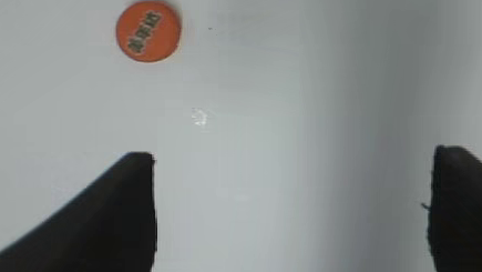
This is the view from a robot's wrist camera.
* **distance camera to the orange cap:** 250 mm
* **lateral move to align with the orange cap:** Left by 65 mm
